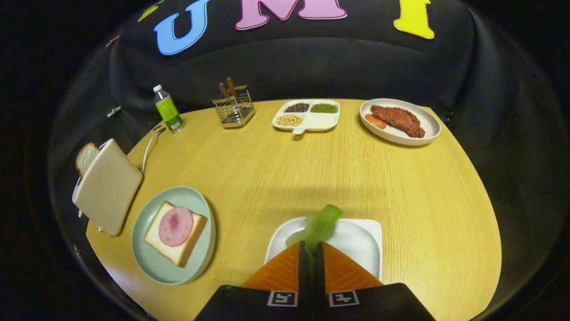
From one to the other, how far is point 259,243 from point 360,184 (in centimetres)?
19.1

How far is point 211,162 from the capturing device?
1.277 ft

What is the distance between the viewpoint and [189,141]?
1.636 feet

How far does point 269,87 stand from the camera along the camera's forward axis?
616mm

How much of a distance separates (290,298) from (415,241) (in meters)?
0.215

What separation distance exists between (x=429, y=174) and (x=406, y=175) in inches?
2.06

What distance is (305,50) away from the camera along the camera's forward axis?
1.593 feet

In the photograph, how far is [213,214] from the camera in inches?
10.94

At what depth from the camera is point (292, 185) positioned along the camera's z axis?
0.297m

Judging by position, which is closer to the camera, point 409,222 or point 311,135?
point 409,222

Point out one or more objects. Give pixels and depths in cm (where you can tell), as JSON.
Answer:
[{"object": "white square tray", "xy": [360, 241], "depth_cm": 19.4}, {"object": "green bottle", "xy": [168, 110], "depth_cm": 51.6}, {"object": "pale green plate", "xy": [199, 264], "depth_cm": 18.1}, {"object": "wire utensil holder", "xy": [233, 106]}, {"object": "wooden table", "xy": [423, 198], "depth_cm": 21.9}, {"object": "round pink ham slice", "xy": [176, 226], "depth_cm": 23.3}]

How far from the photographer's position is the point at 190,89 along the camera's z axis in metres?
0.665

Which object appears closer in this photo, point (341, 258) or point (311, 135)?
point (341, 258)

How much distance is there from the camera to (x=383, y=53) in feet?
1.402

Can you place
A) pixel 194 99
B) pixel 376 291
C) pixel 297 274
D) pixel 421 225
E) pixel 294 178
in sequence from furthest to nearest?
1. pixel 194 99
2. pixel 294 178
3. pixel 421 225
4. pixel 297 274
5. pixel 376 291

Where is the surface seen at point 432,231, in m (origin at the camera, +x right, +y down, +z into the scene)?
(0.207, 0.116, 0.173)

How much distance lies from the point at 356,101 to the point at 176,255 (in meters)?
0.623

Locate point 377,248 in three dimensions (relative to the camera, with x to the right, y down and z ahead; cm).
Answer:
(11.2, 12.6, 17.5)
